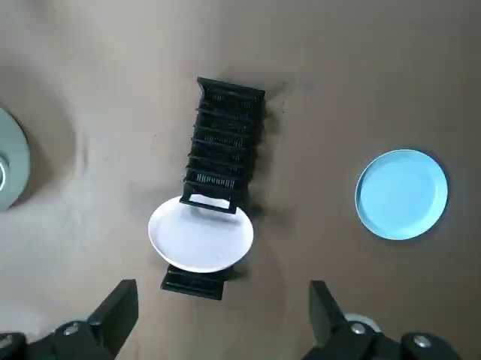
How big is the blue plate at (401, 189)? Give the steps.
Actual span ≈ 18.0 cm
Opposite edges: (355, 194), (447, 194)
Span in pixels = 447 - 355 = 92 px
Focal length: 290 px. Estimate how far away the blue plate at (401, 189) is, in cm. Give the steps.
Depth = focal length * actual span / span in pixels = 290 * 18.0 / 92 = 56.7 cm
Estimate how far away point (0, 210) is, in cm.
57.1
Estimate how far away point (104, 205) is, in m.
0.610
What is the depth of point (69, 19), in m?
0.558
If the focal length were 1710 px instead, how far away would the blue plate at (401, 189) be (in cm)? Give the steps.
Depth = focal length * actual span / span in pixels = 1710 * 18.0 / 92 = 334.6 cm
